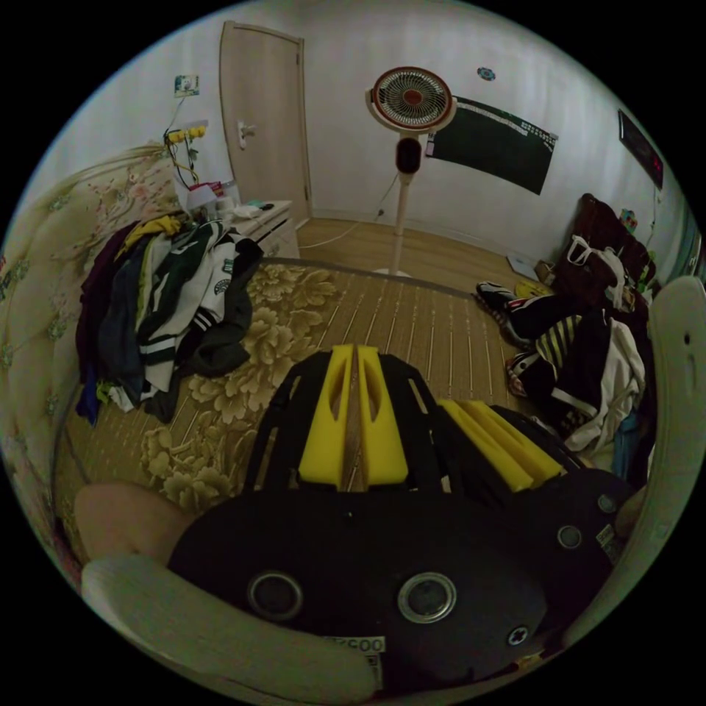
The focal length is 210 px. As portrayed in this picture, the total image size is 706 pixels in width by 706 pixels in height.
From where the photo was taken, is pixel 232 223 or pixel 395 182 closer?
pixel 232 223

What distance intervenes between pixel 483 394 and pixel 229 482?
793 mm

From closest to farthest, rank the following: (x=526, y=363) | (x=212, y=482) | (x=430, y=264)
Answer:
(x=212, y=482)
(x=526, y=363)
(x=430, y=264)

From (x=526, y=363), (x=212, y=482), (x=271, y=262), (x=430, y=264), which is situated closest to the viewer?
(x=212, y=482)

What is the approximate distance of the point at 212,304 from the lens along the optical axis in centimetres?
61.9

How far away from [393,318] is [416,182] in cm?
266.8

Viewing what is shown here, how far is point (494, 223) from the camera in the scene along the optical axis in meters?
2.214

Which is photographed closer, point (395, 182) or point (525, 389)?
point (525, 389)

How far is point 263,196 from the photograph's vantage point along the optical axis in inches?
71.41

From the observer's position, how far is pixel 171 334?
520mm

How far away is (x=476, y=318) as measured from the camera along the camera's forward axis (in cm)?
77.7

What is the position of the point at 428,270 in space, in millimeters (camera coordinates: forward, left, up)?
(2099, -811, 974)

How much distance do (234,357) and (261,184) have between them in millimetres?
2307

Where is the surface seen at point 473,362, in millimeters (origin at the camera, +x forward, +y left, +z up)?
(659, -414, -14)

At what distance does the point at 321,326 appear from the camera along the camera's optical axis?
2.373 feet

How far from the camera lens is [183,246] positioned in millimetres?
635

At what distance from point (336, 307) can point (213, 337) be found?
1.513ft

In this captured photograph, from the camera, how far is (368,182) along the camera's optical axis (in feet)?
7.667

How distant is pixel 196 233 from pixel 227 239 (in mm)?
167

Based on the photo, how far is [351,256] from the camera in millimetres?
2245

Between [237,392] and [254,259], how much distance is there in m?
0.702

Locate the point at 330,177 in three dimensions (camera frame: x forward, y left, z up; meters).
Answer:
(2.382, 0.367, 2.685)

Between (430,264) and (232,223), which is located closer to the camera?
(232,223)
